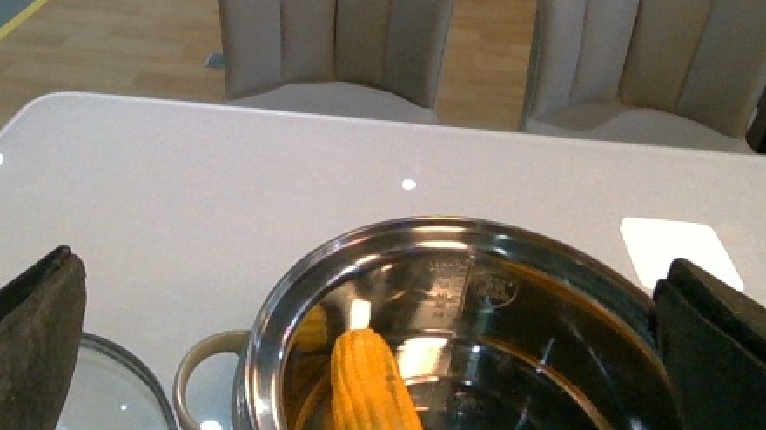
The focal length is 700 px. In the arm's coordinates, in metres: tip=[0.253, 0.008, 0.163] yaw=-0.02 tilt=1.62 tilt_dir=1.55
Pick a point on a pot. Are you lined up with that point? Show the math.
Pot: at (479, 295)
Going straight down, the gripper lands: below the image
Gap right in the image ≈ 0.110 m
Gap up in the image ≈ 0.254 m
Image right, in the arm's axes = (cos(yaw), sin(yaw)) = (cos(-0.02), sin(-0.02)) = (1.000, -0.020)
Image up, in the arm's axes = (-sin(yaw), cos(yaw)) = (0.020, 1.000)
Move = gap right × image right + gap up × image up = 0.110 × (1.000, -0.020) + 0.254 × (0.020, 1.000) = (0.115, 0.252) m
Target = tip + move = (0.253, 0.008) + (0.115, 0.252) = (0.368, 0.260) m
Length of the move = √(0.115² + 0.252²) = 0.277 m
Lined up (within 0.02 m)? 0.277 ≥ 0.02, so no
